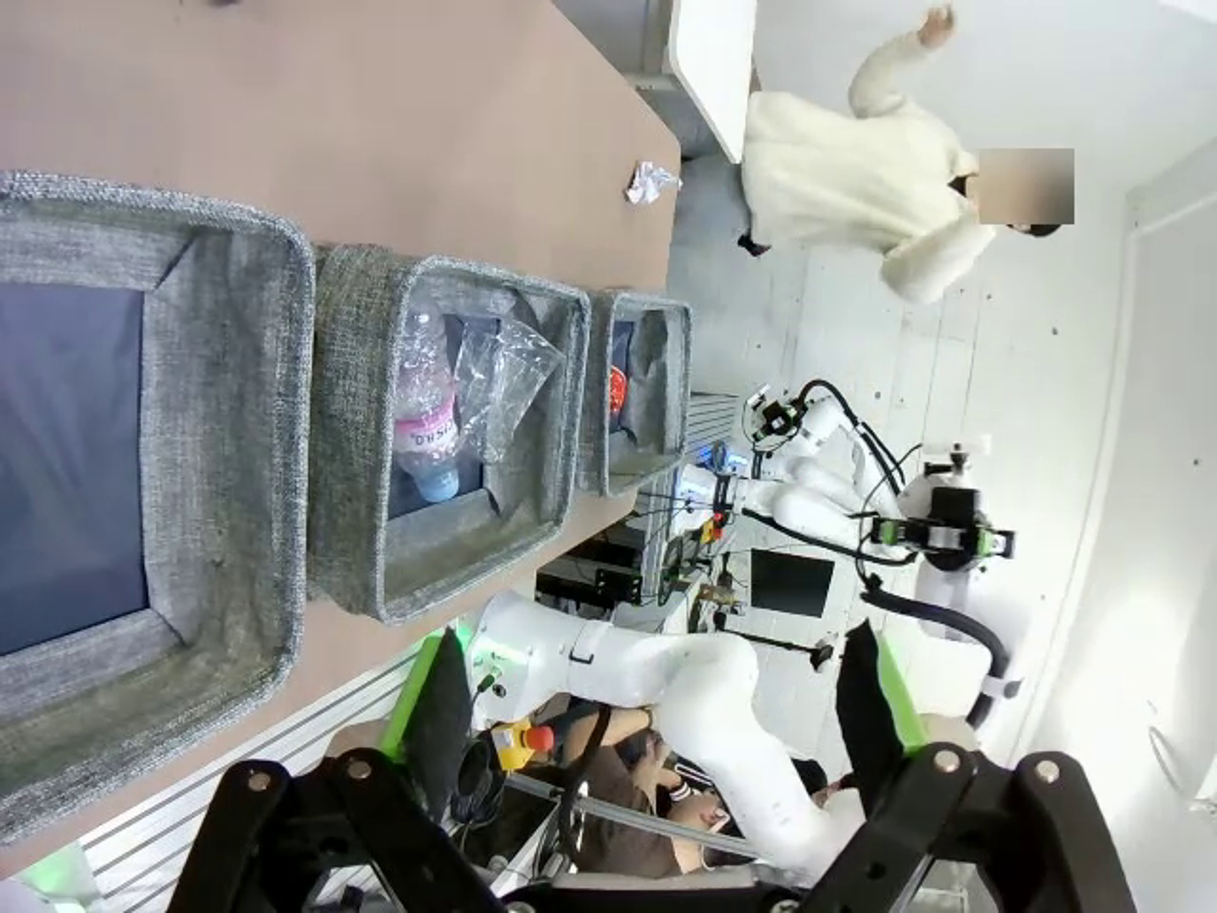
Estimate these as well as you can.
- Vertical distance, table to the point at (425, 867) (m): 0.268
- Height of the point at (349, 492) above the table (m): 0.058
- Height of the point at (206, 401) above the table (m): 0.017
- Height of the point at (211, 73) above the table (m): 0.000
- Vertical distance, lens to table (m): 0.306
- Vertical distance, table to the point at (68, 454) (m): 0.000
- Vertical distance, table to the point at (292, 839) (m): 0.243
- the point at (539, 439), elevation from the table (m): 0.047
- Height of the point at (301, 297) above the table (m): 0.083
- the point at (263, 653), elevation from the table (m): 0.067
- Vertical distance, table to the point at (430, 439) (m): 0.049
